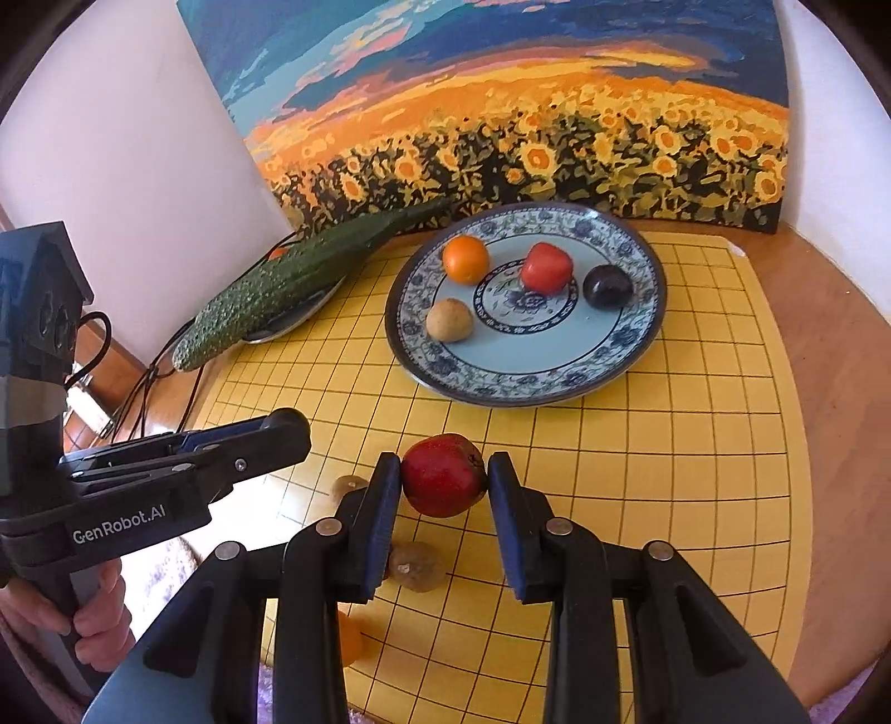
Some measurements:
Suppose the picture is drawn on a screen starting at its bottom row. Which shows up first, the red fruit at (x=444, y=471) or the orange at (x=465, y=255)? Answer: the red fruit
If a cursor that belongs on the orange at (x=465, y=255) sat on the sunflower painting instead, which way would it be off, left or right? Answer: left
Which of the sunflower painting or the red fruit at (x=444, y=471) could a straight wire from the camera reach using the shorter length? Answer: the red fruit
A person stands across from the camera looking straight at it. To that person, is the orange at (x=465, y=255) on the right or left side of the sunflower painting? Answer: left
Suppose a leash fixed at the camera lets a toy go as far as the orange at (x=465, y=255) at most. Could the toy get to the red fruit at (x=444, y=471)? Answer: yes
